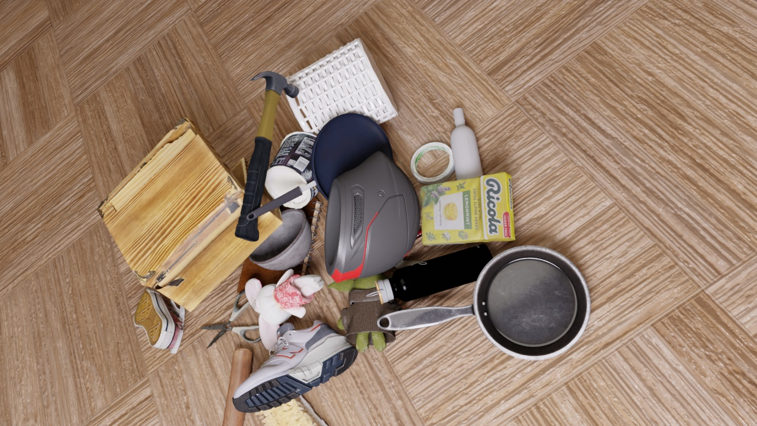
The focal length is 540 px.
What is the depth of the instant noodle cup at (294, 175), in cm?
112.8
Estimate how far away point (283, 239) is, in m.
1.09
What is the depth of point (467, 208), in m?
0.98
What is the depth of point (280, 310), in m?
1.04
